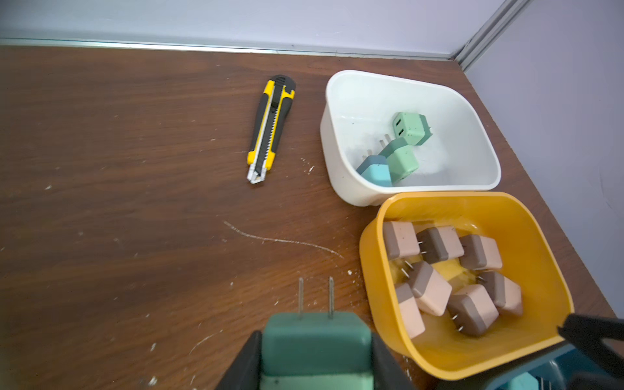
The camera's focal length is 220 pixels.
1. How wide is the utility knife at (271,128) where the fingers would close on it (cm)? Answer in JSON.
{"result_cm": 3.5}
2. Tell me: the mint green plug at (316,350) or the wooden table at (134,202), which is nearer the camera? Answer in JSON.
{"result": "mint green plug"}
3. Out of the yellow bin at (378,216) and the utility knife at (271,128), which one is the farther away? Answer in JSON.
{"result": "utility knife"}
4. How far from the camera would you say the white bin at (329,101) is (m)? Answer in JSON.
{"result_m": 0.252}
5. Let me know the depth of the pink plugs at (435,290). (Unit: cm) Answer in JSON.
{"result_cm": 24.6}
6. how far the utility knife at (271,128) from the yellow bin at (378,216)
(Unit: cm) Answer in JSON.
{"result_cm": 17.0}
